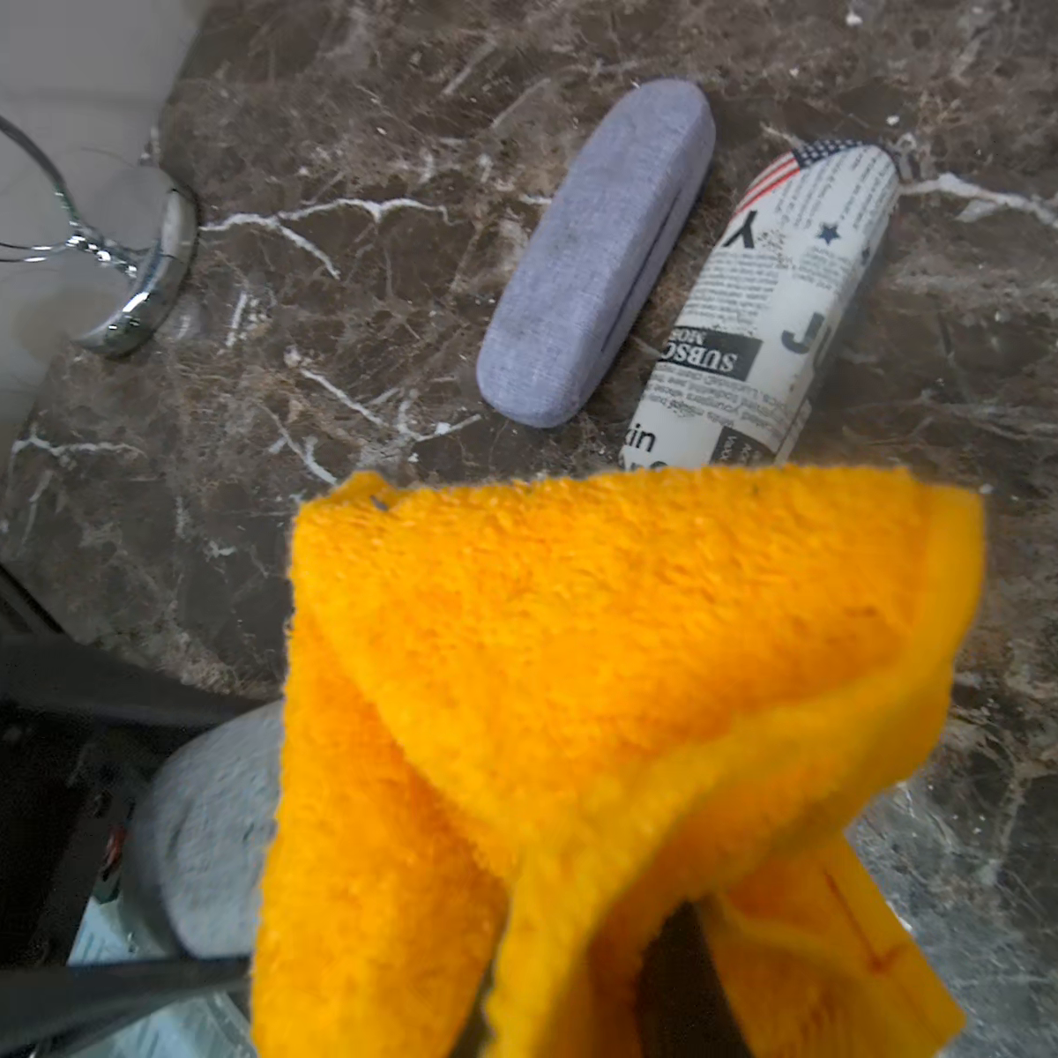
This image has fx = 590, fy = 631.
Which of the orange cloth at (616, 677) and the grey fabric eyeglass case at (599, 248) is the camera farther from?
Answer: The grey fabric eyeglass case
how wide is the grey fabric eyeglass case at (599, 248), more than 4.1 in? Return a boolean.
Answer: False
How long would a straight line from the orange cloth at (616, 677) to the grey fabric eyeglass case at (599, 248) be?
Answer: 8.7 in
